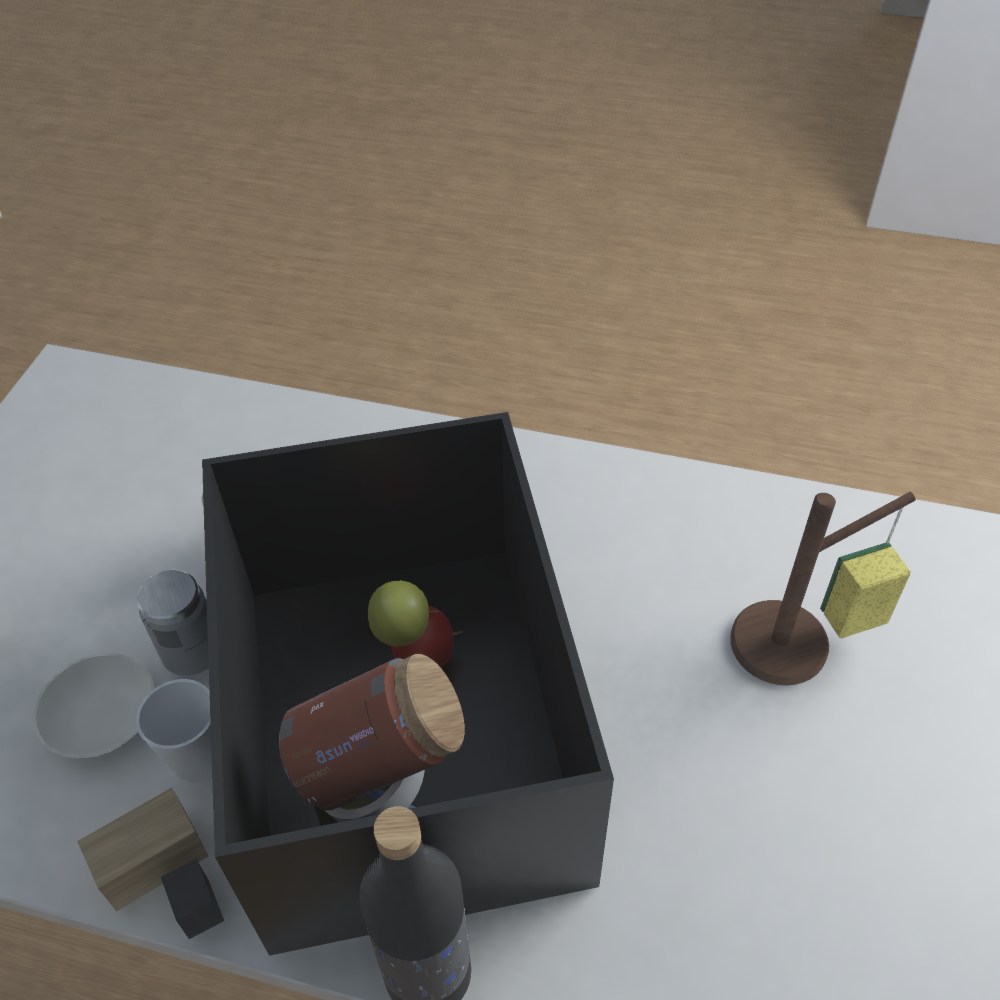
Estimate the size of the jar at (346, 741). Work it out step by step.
Physical span ~ 14.6 cm
Endpoints: (285, 769), (455, 694)
Span in the image = sqrt((455 - 285)**2 + (769 - 694)**2) = 186 px
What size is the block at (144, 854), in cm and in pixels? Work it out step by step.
Physical span ~ 7.3 cm
Endpoints: (122, 815), (161, 884)
Span in the image = sqrt((161 - 122)**2 + (884 - 815)**2) = 79 px
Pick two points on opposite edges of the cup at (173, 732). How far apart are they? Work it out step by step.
Physical span ~ 8.8 cm
Endpoints: (172, 680), (175, 773)
Span in the image = sqrt((175 - 172)**2 + (773 - 680)**2) = 93 px
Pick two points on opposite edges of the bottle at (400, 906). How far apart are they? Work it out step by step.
Physical span ~ 7.2 cm
Endpoints: (362, 911), (462, 898)
Span in the image = sqrt((462 - 362)**2 + (911 - 898)**2) = 101 px
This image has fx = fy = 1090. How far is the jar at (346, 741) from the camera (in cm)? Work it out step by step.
Depth = focal length * physical span / span in the image = 1090 * 14.6 / 186 = 85.6 cm
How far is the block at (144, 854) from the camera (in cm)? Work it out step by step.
Depth = focal length * physical span / span in the image = 1090 * 7.3 / 79 = 100.7 cm
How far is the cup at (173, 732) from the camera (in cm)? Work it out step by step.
Depth = focal length * physical span / span in the image = 1090 * 8.8 / 93 = 103.1 cm
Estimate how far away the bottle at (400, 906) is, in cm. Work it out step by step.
Depth = focal length * physical span / span in the image = 1090 * 7.2 / 101 = 77.7 cm
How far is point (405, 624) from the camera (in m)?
1.044
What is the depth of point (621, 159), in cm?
315.8
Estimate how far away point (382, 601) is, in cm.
104.8
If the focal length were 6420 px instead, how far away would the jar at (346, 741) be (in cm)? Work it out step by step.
Depth = focal length * physical span / span in the image = 6420 * 14.6 / 186 = 503.9 cm
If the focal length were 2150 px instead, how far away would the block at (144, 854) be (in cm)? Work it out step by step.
Depth = focal length * physical span / span in the image = 2150 * 7.3 / 79 = 198.7 cm
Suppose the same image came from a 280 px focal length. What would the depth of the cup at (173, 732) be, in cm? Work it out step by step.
Depth = focal length * physical span / span in the image = 280 * 8.8 / 93 = 26.5 cm
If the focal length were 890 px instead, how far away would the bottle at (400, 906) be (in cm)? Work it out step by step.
Depth = focal length * physical span / span in the image = 890 * 7.2 / 101 = 63.4 cm
